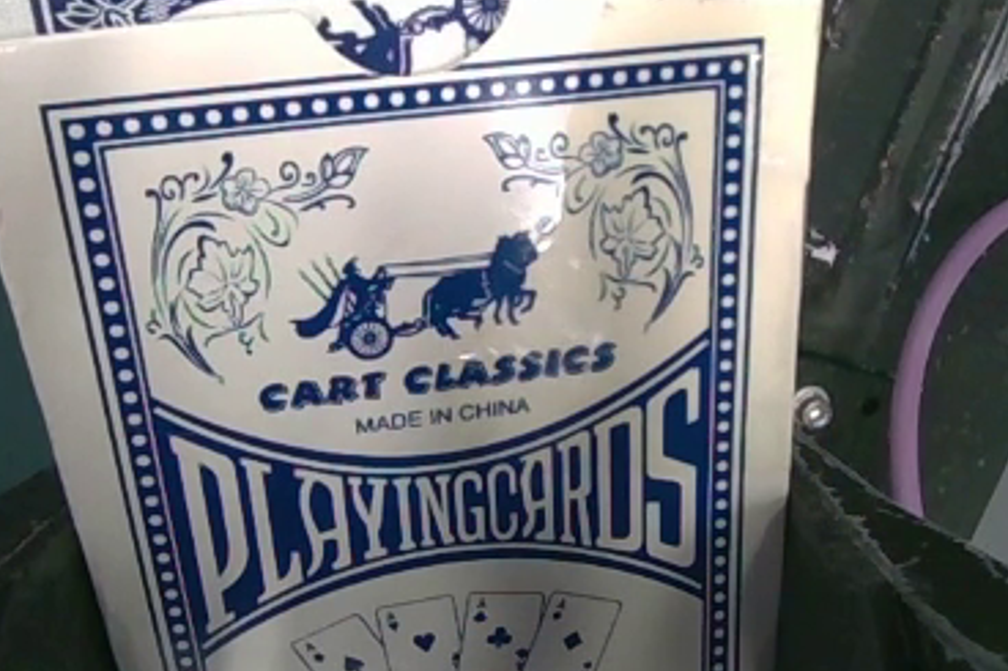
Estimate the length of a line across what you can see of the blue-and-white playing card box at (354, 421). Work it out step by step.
True size ≈ 6.2 cm
Opposite edges: (57, 445), (791, 386)
Apparent size = √((791 - 57)² + (445 - 386)²) = 736 px
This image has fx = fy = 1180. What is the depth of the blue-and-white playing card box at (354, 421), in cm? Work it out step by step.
Depth = focal length · true size / apparent size = 1180 · 6.2 / 736 = 9.9 cm
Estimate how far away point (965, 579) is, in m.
0.087
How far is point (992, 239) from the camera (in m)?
0.362
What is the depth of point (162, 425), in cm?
9.4
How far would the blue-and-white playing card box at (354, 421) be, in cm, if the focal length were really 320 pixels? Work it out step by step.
Depth = focal length · true size / apparent size = 320 · 6.2 / 736 = 2.7 cm
